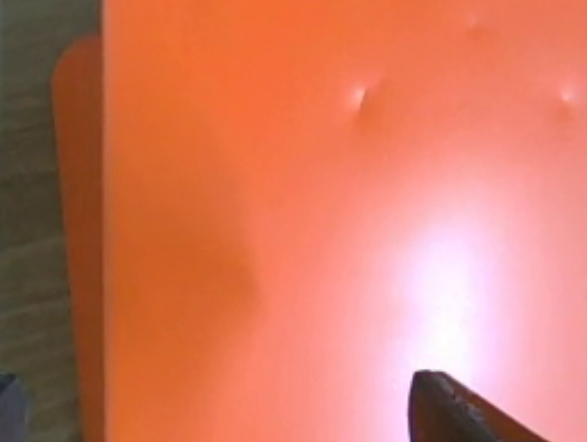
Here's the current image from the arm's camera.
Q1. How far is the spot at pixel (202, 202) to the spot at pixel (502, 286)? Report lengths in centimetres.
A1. It's about 7 cm.

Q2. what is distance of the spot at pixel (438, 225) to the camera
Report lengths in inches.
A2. That's 8 in.

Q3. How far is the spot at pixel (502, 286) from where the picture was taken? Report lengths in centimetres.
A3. I'd say 20 cm.

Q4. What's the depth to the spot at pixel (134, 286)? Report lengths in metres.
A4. Depth: 0.18 m.

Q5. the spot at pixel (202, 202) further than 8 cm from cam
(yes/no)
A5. Yes.

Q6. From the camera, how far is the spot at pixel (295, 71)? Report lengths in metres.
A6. The spot at pixel (295, 71) sits about 0.19 m away.

